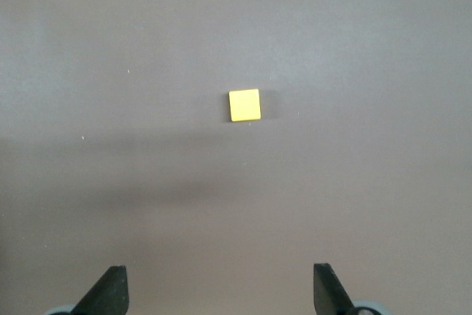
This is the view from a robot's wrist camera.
Can I get the width of the yellow block at <244, 101>? Roughly is fine. Answer: 5 centimetres
